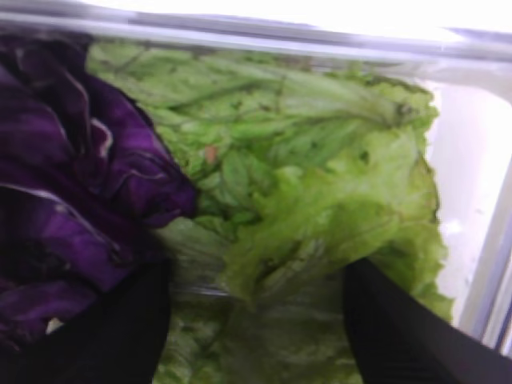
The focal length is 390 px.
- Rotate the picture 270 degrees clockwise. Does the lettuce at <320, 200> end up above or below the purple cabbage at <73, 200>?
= above
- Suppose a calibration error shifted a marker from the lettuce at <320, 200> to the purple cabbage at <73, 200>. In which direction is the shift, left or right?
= left
